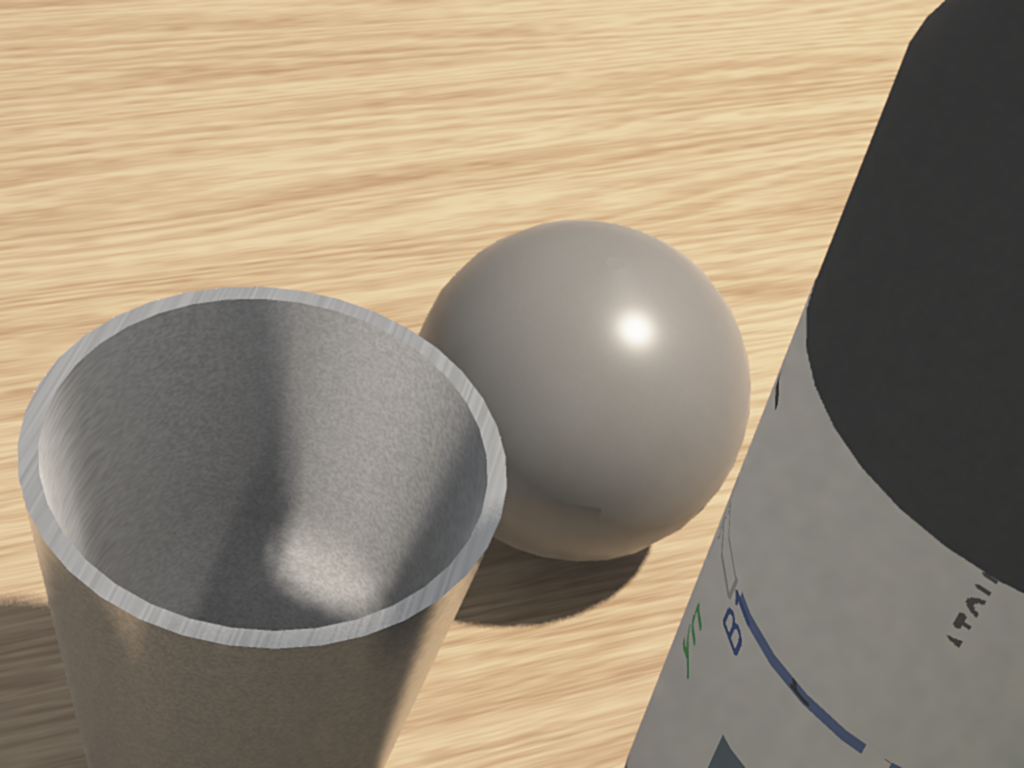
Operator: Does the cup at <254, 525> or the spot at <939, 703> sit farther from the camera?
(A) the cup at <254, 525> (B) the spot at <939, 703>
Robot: A
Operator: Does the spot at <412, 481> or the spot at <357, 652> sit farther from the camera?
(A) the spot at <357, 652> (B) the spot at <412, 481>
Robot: B
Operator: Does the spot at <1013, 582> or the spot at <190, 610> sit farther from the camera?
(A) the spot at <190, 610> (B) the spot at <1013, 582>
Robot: A
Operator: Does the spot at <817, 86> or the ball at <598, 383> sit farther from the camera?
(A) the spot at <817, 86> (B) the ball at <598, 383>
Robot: A
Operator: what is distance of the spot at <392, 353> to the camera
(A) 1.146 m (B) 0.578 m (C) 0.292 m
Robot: C
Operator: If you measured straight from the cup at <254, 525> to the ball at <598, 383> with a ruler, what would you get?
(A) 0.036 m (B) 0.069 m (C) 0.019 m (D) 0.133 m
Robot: B
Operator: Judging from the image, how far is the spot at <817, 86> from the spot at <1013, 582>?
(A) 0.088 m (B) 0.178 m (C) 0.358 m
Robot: C
